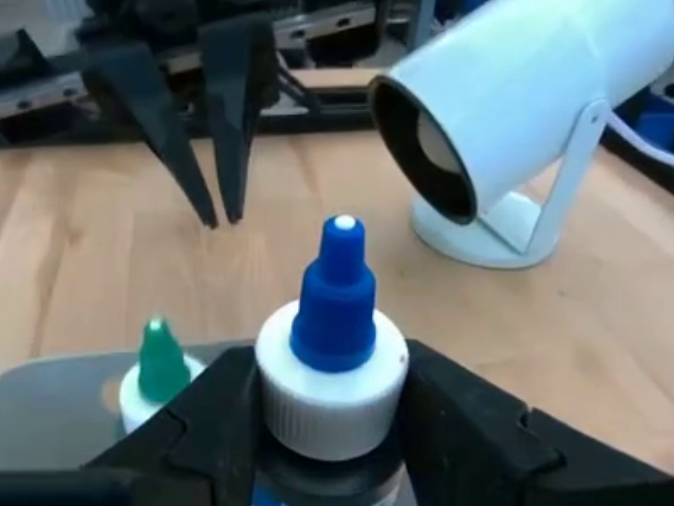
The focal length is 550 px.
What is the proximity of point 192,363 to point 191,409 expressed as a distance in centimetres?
8.6

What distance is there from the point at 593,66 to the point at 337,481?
29.3 cm

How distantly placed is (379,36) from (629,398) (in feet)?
0.730

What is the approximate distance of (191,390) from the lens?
0.079m

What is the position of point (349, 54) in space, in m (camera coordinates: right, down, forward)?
(0.005, -0.090, 0.253)

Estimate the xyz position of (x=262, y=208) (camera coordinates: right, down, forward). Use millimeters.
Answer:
(-59, -34, 418)

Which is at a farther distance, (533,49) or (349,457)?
(533,49)

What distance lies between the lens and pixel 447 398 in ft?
0.265

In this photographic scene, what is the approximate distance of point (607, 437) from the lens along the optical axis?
277 millimetres

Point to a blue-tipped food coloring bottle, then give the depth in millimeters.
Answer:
[331, 324], 85 millimeters

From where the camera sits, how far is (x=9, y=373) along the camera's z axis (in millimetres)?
169

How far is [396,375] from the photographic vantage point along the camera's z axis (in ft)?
0.298

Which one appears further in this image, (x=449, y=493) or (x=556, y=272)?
(x=556, y=272)

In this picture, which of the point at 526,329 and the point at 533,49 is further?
the point at 526,329

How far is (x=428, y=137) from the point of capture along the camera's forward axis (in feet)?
1.176

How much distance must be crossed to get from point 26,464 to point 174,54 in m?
0.165

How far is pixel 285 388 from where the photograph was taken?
86 millimetres

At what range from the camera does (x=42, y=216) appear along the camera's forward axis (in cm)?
38.2
